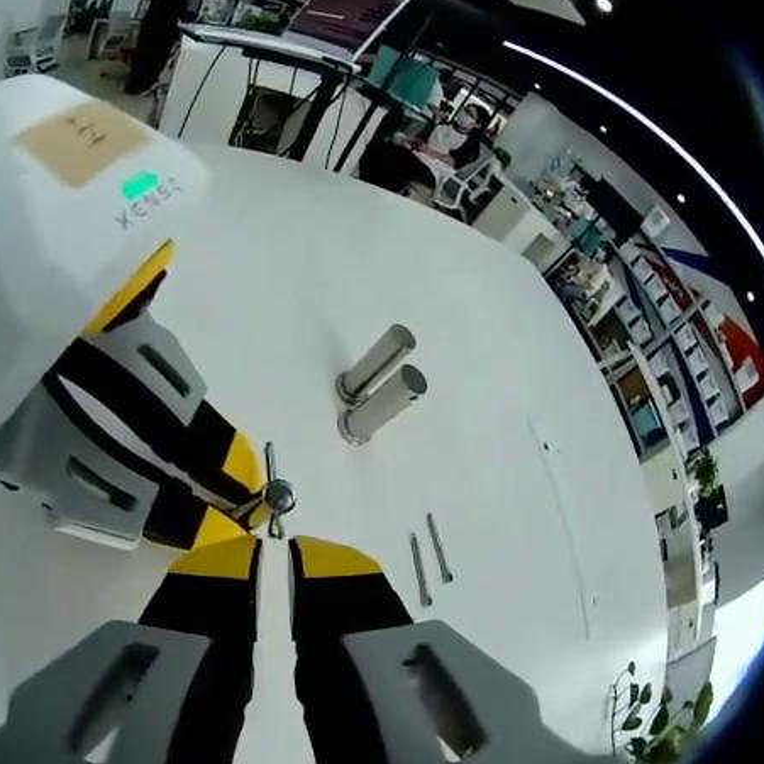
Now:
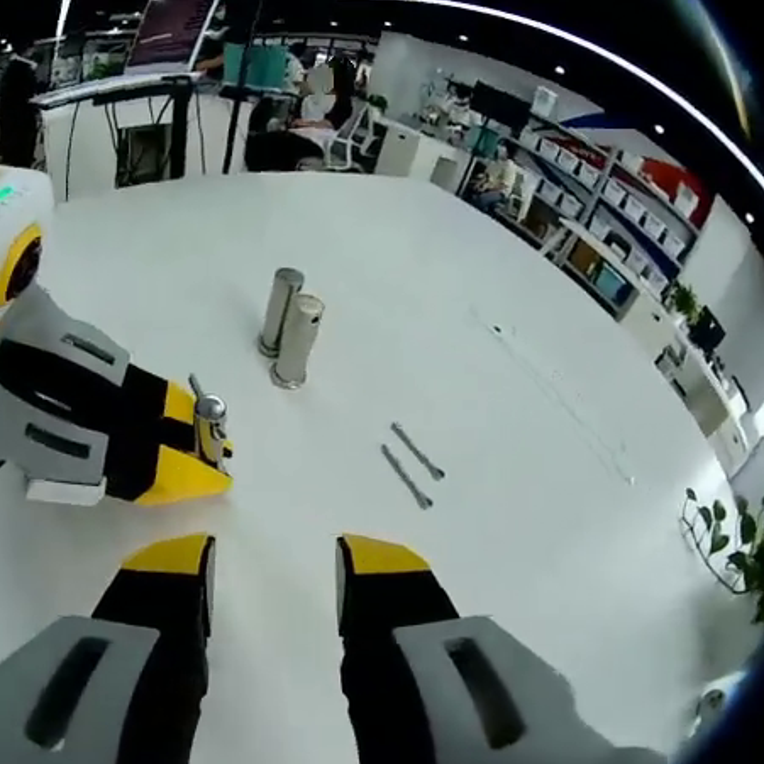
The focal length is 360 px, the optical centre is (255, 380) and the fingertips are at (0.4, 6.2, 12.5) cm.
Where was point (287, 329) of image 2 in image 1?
[378, 387]
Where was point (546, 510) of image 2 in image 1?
[513, 639]
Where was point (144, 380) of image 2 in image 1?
[213, 423]
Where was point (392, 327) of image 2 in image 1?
[461, 412]
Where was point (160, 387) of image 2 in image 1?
[227, 435]
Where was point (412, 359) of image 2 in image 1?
[468, 453]
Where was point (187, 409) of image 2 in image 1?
[248, 470]
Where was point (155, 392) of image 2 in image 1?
[220, 439]
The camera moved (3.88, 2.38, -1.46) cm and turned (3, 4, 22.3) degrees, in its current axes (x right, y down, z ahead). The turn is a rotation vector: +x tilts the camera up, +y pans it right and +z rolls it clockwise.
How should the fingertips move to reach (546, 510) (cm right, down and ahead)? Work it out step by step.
In image 1: (513, 639)
Lens distortion: too large to triangulate
Depth ~ 19.5 cm
Right of the camera ~ 22.3 cm
Down from the camera ~ 10.0 cm
From the fingertips = (right, down, depth) - fingertips = (22.3, 10.0, 19.5) - (0.4, 6.2, 12.5) = (21.9, 3.8, 7.0) cm
Between the fingers? no
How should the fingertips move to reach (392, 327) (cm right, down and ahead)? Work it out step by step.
In image 1: (461, 412)
Lens distortion: too large to triangulate
Depth ~ 30.9 cm
Right of the camera ~ 12.4 cm
Down from the camera ~ -4.8 cm
From the fingertips = (right, down, depth) - fingertips = (12.4, -4.8, 30.9) - (0.4, 6.2, 12.5) = (12.0, -11.0, 18.4) cm
Between the fingers? no
